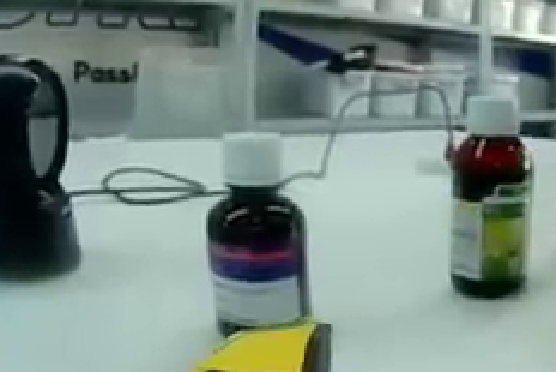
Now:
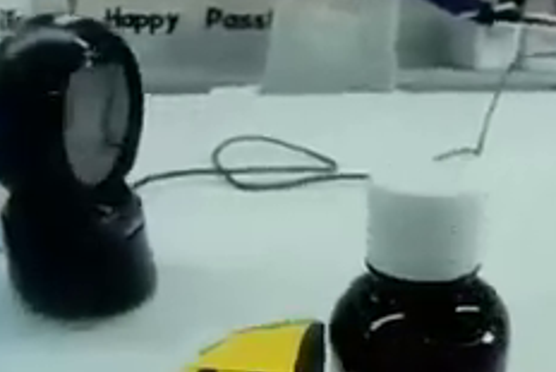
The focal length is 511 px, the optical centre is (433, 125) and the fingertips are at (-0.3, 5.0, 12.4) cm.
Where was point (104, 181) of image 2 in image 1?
[46, 175]
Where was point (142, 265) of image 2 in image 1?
[73, 246]
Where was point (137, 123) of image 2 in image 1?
[64, 140]
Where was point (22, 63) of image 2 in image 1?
out of view
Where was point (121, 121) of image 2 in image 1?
[53, 137]
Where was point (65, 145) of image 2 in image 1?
[29, 145]
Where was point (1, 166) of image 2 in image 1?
out of view
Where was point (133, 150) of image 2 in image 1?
[62, 156]
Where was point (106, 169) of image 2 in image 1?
[46, 167]
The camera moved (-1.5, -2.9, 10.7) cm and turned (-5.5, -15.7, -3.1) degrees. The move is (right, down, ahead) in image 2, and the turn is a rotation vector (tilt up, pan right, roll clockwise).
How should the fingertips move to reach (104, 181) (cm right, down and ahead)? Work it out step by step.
Match in image 1: (46, 175)
Lens distortion: too large to triangulate
Estimated depth ≈ 19.5 cm
Right of the camera ≈ -14.9 cm
Down from the camera ≈ 2.5 cm
From the fingertips = (right, down, depth) - fingertips = (-14.9, 2.5, 19.5) - (-0.3, 5.0, 12.4) = (-14.6, -2.5, 7.1) cm
If I closed now, would that point be between the fingertips? no
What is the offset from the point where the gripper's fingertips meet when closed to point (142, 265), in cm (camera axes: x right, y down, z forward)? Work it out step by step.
Match in image 1: (73, 246)
Lens distortion: too large to triangulate
Estimated depth ≈ 20.4 cm
Right of the camera ≈ -13.6 cm
Down from the camera ≈ 6.5 cm
From the fingertips = (right, down, depth) - fingertips = (-13.6, 6.5, 20.4) - (-0.3, 5.0, 12.4) = (-13.3, 1.5, 8.0) cm
If I closed now, would that point be between the fingertips? no
